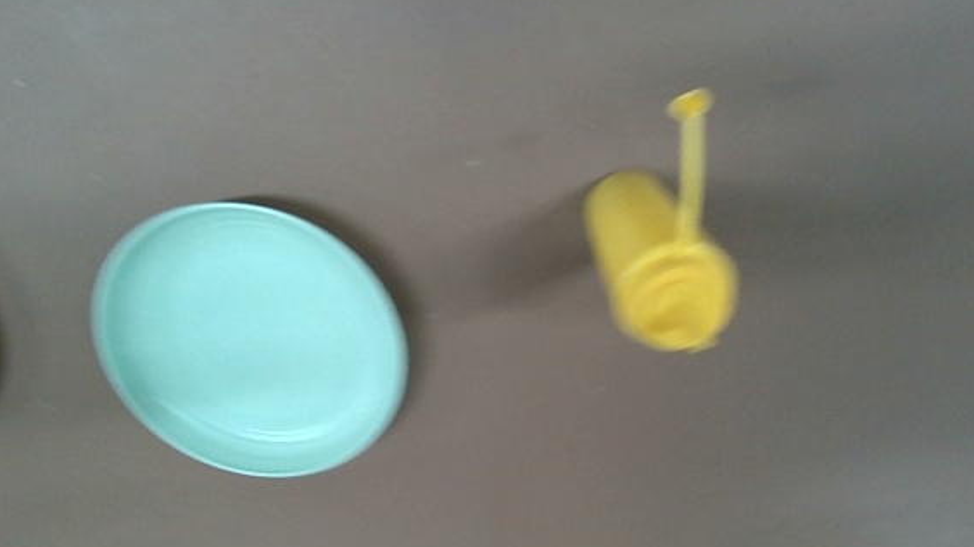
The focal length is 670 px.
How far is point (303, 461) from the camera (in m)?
0.475
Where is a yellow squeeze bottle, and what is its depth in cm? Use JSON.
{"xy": [670, 282], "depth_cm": 26.9}
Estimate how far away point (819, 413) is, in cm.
45.9
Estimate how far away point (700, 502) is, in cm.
50.3
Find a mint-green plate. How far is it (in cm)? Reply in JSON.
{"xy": [249, 339], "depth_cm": 44.9}
